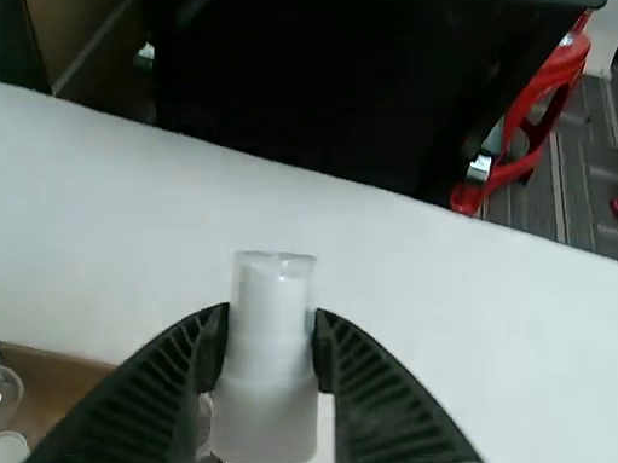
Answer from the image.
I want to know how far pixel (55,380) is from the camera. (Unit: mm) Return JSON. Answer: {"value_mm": 339}
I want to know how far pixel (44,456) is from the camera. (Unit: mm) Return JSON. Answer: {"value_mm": 84}
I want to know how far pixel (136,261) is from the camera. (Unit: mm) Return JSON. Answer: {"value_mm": 420}
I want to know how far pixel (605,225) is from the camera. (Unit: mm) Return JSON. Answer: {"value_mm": 1425}
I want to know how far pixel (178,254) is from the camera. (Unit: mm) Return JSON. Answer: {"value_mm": 431}
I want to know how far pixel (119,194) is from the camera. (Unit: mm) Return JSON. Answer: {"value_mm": 452}
